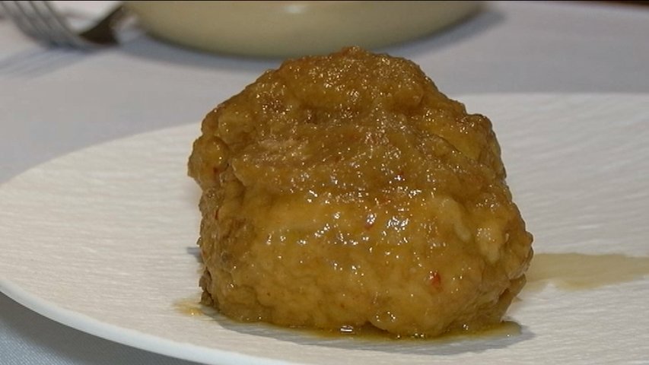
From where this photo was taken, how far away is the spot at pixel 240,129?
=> I'd say 42 cm.
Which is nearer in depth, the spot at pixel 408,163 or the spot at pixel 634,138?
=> The spot at pixel 408,163 is closest.
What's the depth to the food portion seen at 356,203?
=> Its depth is about 37 cm.
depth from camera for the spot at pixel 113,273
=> I'd say 40 cm.
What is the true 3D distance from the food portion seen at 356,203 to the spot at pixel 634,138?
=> It's about 15 cm.
